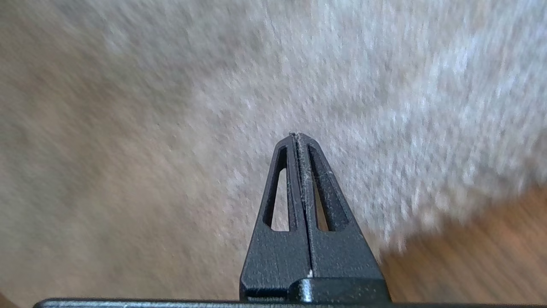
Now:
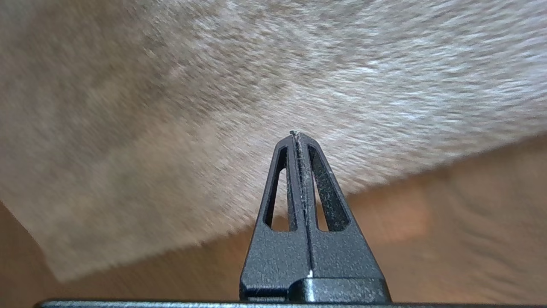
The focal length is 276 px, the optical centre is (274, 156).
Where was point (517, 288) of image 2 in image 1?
out of view
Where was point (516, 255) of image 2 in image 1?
out of view
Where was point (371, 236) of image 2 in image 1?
out of view
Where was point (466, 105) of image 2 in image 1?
out of view
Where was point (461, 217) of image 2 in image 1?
out of view
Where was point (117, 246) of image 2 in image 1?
out of view
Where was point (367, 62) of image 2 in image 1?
out of view
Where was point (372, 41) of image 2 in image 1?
out of view
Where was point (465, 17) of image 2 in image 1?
out of view
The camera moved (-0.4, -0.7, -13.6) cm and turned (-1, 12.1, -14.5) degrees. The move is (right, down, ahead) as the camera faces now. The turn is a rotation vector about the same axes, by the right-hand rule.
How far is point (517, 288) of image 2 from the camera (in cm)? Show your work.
Match in image 1: out of view, so can't triangulate
Depth by eye ≈ 23.8 cm
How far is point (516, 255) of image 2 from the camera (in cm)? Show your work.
Match in image 1: out of view, so can't triangulate
Depth by eye ≈ 23.2 cm
